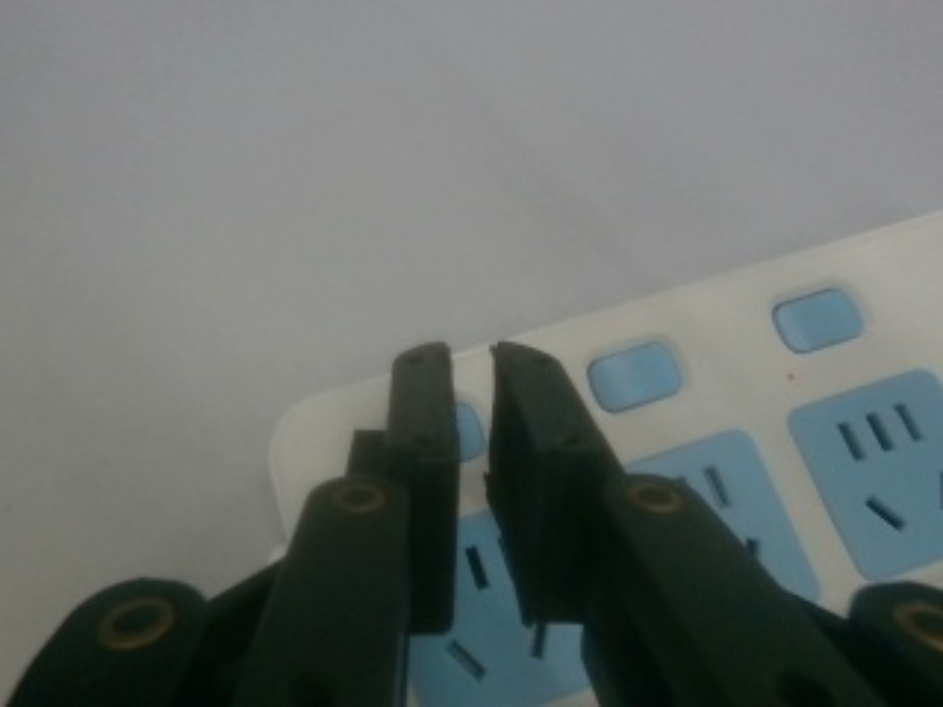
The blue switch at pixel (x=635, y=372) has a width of 0.5 inches.
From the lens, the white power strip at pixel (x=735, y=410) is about 5.0 inches away.
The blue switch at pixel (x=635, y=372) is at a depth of 5.1 inches.
